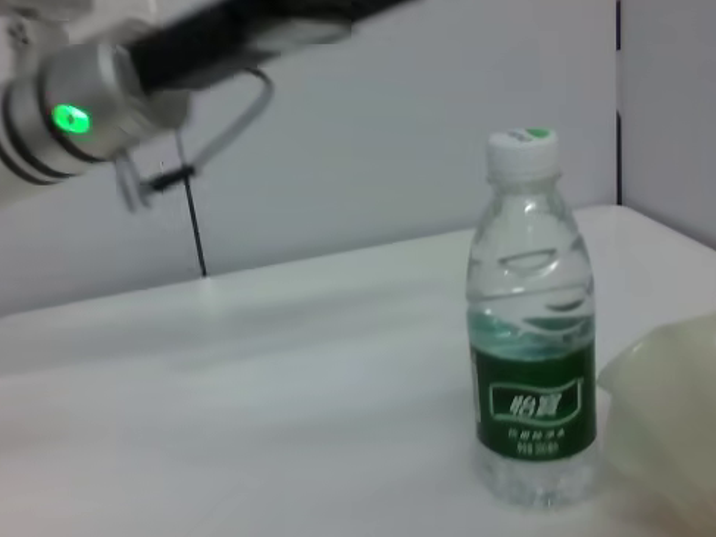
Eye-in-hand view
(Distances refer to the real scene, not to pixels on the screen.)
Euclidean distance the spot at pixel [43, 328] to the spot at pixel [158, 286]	11.3 cm
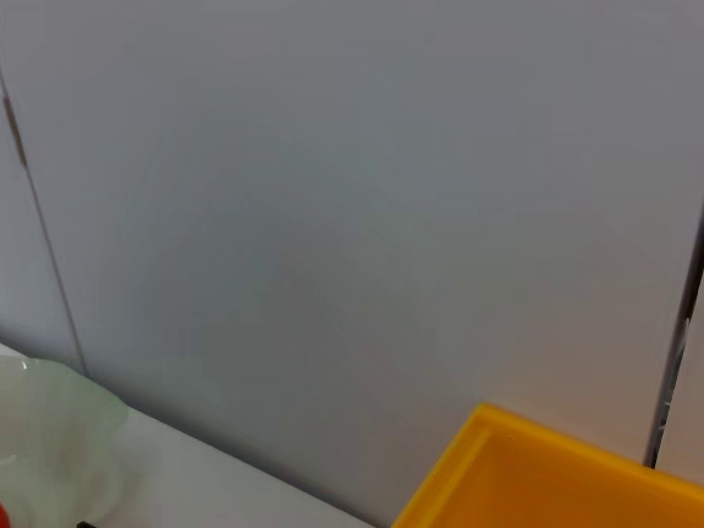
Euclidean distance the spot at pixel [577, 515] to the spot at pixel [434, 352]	9.8 cm
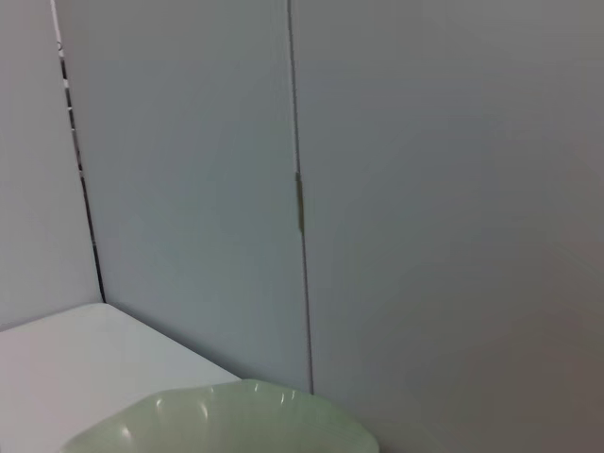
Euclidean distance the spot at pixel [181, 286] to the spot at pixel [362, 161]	30.4 cm
